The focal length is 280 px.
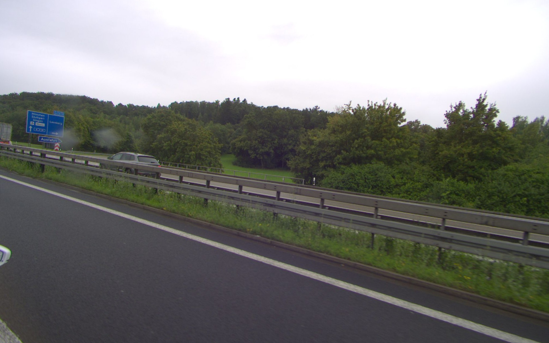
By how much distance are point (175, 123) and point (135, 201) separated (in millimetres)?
35892

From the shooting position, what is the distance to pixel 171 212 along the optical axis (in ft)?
28.3

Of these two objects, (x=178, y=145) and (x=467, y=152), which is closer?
(x=467, y=152)

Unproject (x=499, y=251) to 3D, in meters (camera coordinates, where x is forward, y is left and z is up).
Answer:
(5.01, -3.97, -1.25)

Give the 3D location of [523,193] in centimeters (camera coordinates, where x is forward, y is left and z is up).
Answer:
(1792, -1573, -84)

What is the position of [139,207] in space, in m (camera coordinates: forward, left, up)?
(9.44, 4.57, -0.91)

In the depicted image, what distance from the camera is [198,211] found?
27.6 ft

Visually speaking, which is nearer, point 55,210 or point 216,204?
point 55,210

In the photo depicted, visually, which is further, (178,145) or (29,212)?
(178,145)

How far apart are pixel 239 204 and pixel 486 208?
61.6 ft

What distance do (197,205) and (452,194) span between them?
18337 millimetres

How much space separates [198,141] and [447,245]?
1458 inches

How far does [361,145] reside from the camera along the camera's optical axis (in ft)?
92.9

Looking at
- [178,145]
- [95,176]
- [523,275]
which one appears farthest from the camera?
[178,145]

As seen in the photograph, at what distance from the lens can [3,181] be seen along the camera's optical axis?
1111 cm

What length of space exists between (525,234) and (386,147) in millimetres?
24052

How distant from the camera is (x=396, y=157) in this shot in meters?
25.2

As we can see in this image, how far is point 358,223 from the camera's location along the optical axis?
6294 millimetres

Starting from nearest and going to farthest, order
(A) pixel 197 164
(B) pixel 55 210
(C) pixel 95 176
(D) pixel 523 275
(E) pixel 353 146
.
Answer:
(D) pixel 523 275 < (B) pixel 55 210 < (C) pixel 95 176 < (E) pixel 353 146 < (A) pixel 197 164

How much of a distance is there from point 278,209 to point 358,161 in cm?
2139

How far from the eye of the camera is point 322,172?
27561mm

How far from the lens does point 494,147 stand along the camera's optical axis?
1977cm

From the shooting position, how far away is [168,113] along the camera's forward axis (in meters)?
44.7
